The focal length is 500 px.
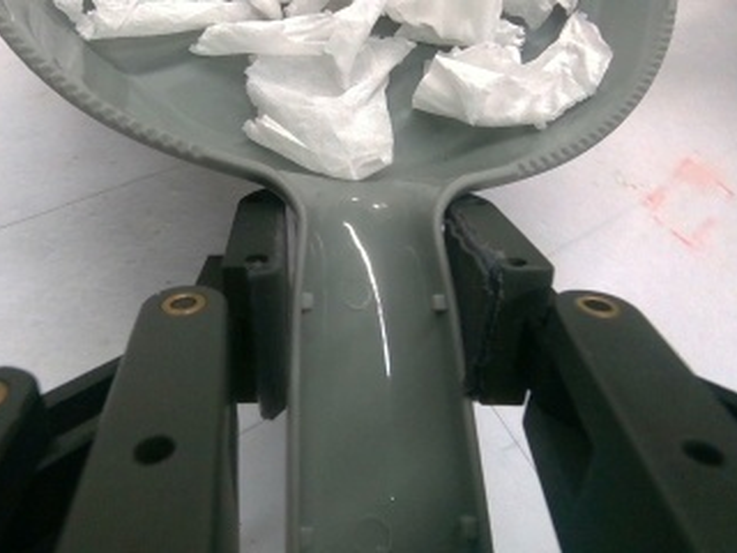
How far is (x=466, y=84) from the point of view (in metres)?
0.120

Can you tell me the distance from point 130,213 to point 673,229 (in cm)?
20.5

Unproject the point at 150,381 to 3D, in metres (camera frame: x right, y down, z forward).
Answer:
(-0.027, 0.013, 0.060)

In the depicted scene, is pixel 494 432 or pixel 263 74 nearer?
pixel 263 74

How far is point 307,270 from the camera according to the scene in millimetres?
94

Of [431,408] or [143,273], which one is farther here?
[143,273]

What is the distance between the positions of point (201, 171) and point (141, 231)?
0.031m

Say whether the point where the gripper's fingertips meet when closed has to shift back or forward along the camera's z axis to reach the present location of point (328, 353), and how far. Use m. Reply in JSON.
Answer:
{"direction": "back", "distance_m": 0.021}

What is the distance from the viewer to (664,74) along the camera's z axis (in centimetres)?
25.3

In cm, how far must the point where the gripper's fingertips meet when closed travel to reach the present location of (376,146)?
3.2

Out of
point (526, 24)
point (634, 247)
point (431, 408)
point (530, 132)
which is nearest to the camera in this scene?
point (431, 408)

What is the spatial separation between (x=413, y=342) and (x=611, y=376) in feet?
0.107

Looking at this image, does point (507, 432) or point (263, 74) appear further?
point (507, 432)

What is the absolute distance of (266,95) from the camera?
0.399 ft

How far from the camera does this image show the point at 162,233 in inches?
6.23

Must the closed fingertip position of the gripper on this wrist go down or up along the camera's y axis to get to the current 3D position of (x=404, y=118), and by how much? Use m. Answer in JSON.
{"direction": "up", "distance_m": 0.037}

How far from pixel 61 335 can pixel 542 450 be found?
0.129 meters

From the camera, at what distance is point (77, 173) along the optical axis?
16.0 centimetres

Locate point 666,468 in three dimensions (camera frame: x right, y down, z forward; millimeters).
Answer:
(30, 20, 53)

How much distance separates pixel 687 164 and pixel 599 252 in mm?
73

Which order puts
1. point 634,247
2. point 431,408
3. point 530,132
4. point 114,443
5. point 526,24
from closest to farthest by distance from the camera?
point 114,443
point 431,408
point 530,132
point 526,24
point 634,247

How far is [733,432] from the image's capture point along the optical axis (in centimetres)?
5.8

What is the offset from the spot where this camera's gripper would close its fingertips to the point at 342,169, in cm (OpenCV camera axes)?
(-0.3, -2.1, 1.2)

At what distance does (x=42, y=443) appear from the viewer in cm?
5.8

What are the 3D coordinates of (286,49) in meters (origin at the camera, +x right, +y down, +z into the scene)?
(-0.021, -0.058, 0.127)

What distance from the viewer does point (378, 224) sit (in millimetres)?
100

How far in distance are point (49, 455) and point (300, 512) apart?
1.41 inches
